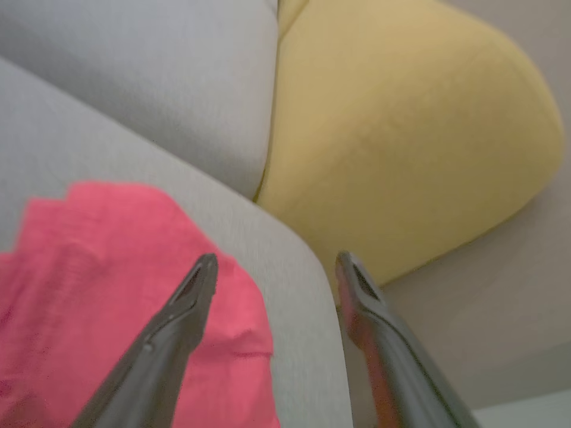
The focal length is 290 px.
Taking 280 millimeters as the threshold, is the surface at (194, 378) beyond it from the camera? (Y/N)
N.
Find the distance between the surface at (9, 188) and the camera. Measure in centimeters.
Looks like 16.9 centimeters.
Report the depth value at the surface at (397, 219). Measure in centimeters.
Roughly 47.1 centimeters from the viewpoint.
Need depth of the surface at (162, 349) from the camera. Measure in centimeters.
I'd say 6.9 centimeters.
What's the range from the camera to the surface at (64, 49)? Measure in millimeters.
Around 347 millimeters.
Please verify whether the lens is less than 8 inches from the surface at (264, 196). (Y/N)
N.
